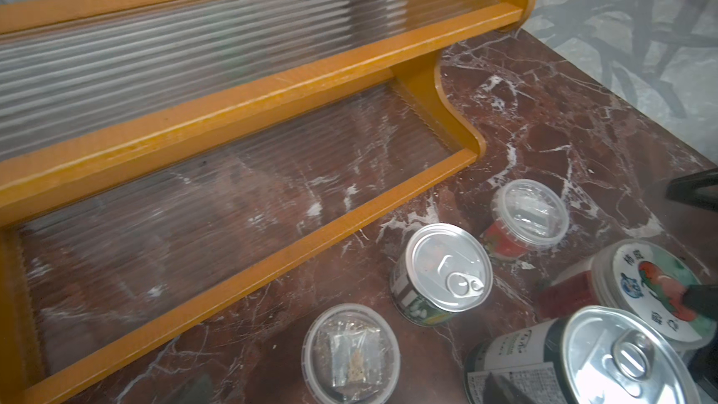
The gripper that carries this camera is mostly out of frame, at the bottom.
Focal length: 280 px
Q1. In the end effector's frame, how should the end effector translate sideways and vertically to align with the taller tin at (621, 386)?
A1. 15.4 cm right, then 5.4 cm down

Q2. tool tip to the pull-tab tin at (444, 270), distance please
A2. approximately 17.0 cm

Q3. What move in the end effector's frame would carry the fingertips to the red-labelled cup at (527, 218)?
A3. 17.9 cm right, then 2.4 cm down, then 18.7 cm forward

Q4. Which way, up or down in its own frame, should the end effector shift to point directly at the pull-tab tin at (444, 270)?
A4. down

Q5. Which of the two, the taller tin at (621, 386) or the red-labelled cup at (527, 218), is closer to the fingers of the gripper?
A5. the taller tin

